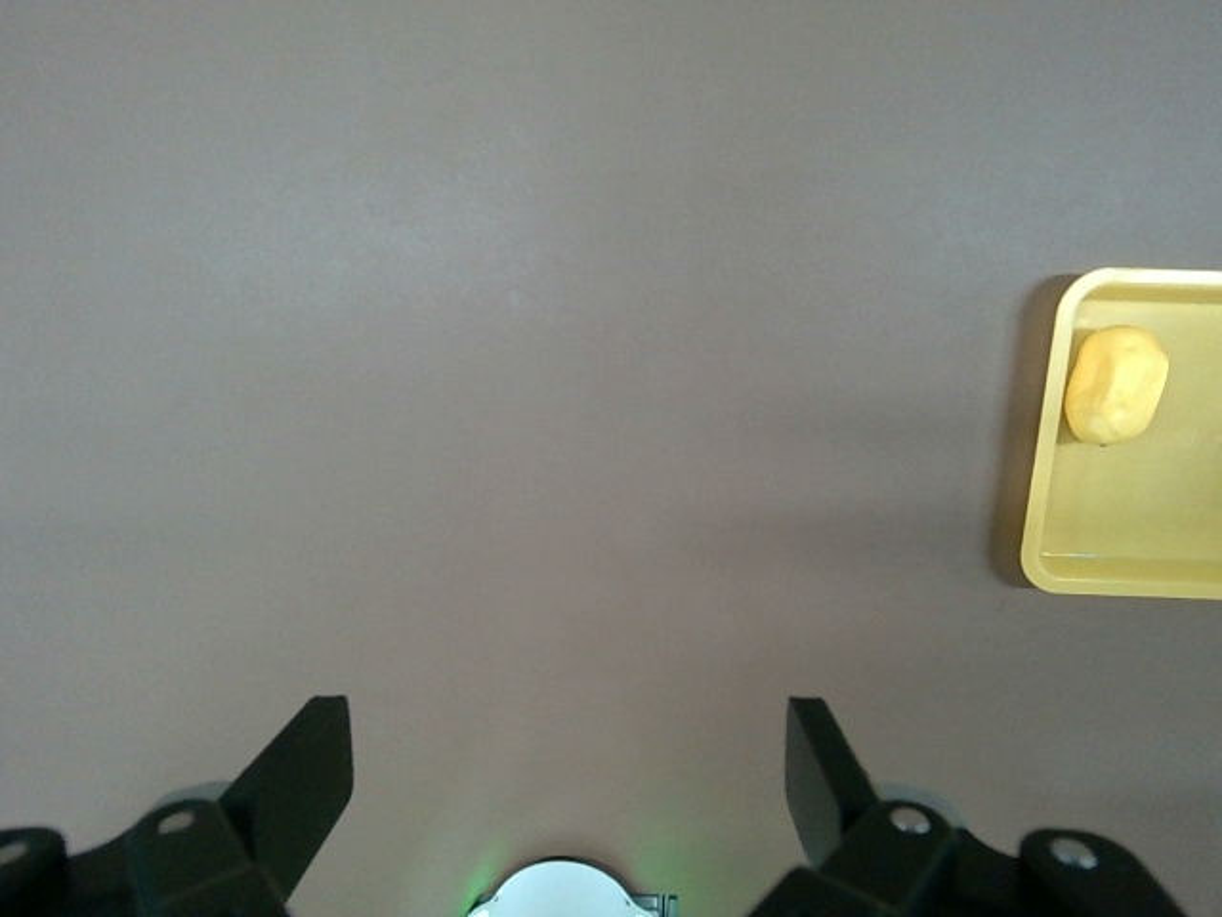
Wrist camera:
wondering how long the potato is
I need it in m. roughly 0.092 m
